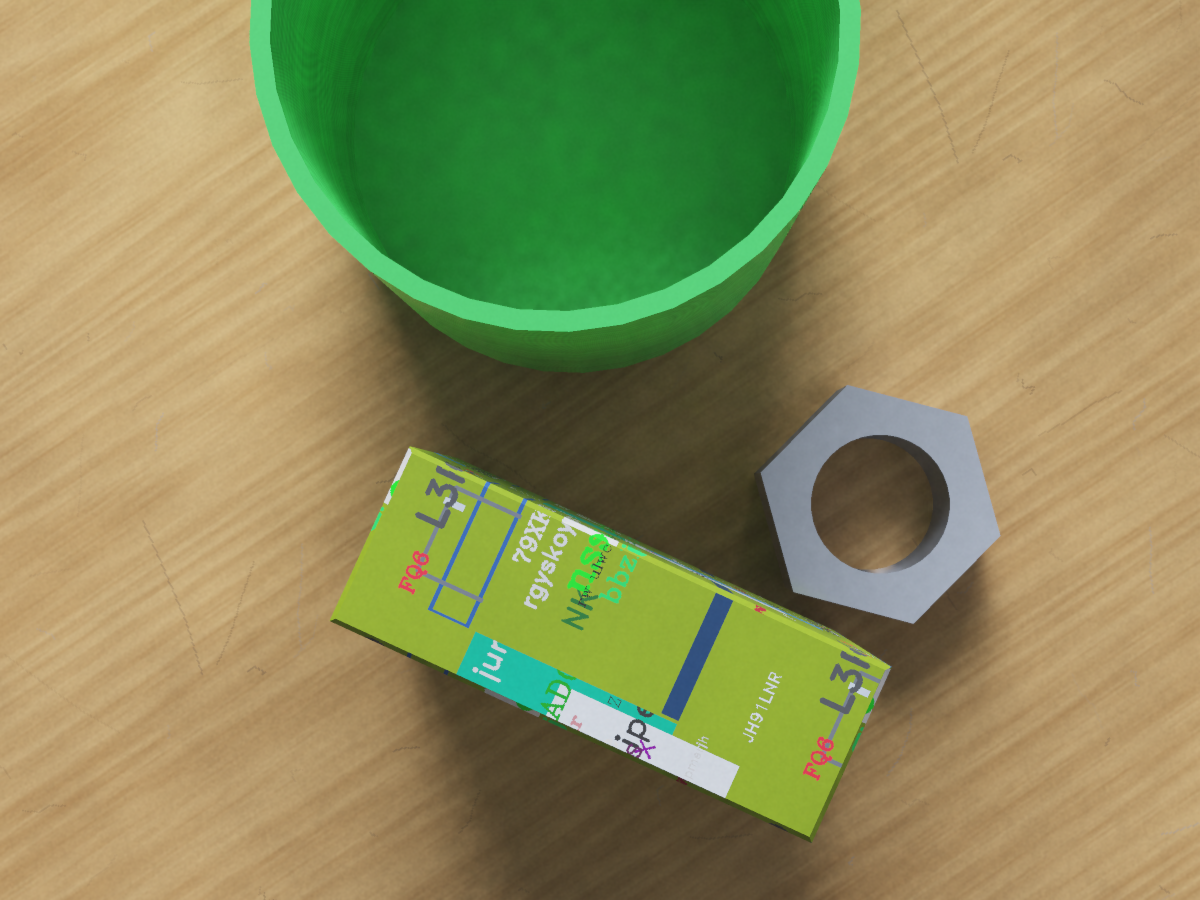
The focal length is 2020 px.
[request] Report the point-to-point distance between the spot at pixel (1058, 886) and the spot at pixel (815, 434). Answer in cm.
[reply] roughly 10 centimeters
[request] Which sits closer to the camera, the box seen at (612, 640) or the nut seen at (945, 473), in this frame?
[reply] the box
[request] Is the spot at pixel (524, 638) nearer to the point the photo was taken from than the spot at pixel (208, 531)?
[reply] yep
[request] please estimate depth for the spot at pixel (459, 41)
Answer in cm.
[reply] roughly 38 centimeters
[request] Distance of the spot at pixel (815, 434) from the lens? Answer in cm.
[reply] roughly 36 centimeters
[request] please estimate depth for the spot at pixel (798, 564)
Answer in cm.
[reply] roughly 36 centimeters
